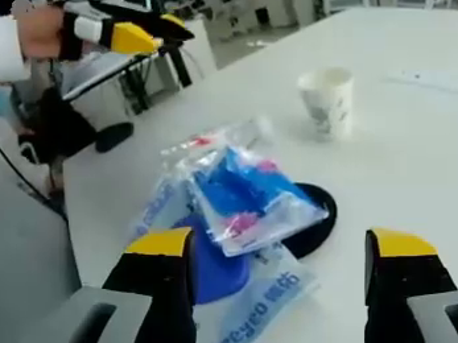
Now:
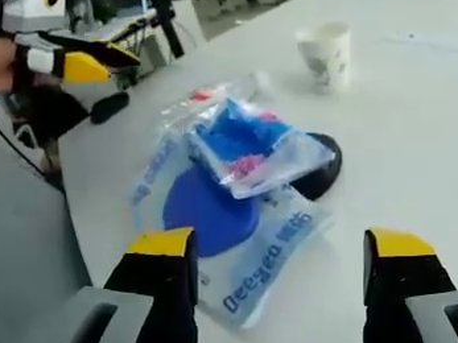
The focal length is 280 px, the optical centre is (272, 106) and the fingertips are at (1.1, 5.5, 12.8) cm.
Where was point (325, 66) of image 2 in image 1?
[326, 115]
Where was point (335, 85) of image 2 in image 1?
[337, 133]
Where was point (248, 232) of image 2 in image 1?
[239, 286]
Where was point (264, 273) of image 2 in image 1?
[249, 328]
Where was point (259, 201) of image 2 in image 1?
[250, 257]
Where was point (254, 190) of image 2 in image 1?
[245, 249]
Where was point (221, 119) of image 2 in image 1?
[219, 167]
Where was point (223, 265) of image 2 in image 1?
[213, 315]
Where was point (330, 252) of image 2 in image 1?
[318, 310]
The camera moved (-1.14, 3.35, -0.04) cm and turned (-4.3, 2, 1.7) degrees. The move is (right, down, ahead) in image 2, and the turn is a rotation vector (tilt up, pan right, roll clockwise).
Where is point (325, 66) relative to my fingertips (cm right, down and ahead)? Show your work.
Same point in image 1: (326, 115)
Lens distortion: small
With the camera's turn undone = (326, 115) rotated by (4.3, -2, -1.7) degrees = (316, 93)
Disparity in y = 93 − 66 = 27 px
Pixels from centre = 93 − 106 = -13 px
Depth = (focal length × move down − pixels from centre × move ahead) / disparity = (280 × 3.35 − (-13) × (-0.04)) / 27 = (938 − 0.52) / 27 = 937.48 / 27 = 34.7 cm
Right of the camera = (x − centre x) × depth / focal length = (325 − 272) × 34.7 / 280 = 6.6 cm
Down from the camera = (y − centre y) × depth / focal length = (66 − 106) × 34.7 / 280 = -5.0 cm
Offset = (right, down, depth) − fingertips = (6.6, -5.0, 34.7) − (1.1, 5.5, 12.8) = (5.5, -10.5, 21.9) cm
Would the fingertips close on that exact spot? no
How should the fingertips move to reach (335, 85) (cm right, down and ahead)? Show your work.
Same point in image 1: (337, 133)
Lens distortion: small
With the camera's turn undone = (337, 133) rotated by (4.3, -2, -1.7) degrees = (327, 110)
Disparity in y = 110 − 85 = 25 px
Pixels from centre = 110 − 106 = 4 px
Depth = (focal length × move down − pixels from centre × move ahead) / disparity = (280 × 3.35 − 4 × (-0.04)) / 25 = (938 − (-0.16)) / 25 = 938.16 / 25 = 37.5 cm
Right of the camera ≈ 8.6 cm
Down from the camera ≈ -2.9 cm
Offset = (right, down, depth) − fingertips = (8.6, -2.9, 37.5) − (1.1, 5.5, 12.8) = (7.5, -8.4, 24.7) cm
Would the fingertips close on that exact spot? no
